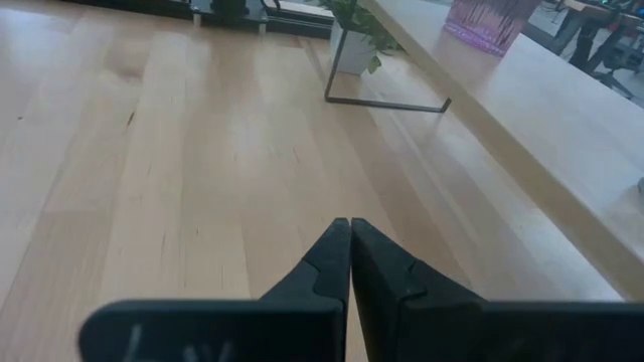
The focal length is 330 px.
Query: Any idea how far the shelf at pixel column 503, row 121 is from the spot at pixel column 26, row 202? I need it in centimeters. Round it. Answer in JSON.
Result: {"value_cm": 33}
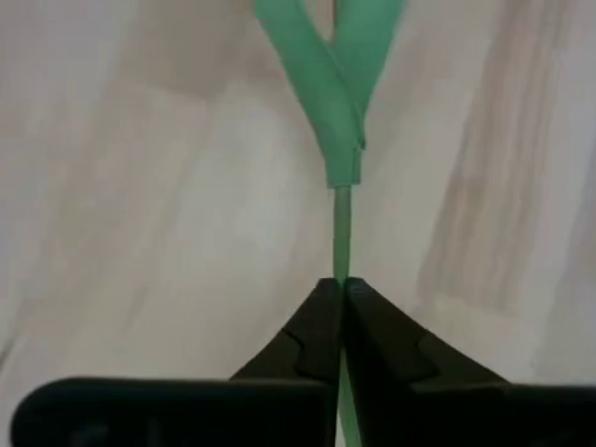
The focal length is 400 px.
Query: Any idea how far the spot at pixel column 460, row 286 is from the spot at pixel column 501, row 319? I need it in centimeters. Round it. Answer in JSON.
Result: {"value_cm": 2}
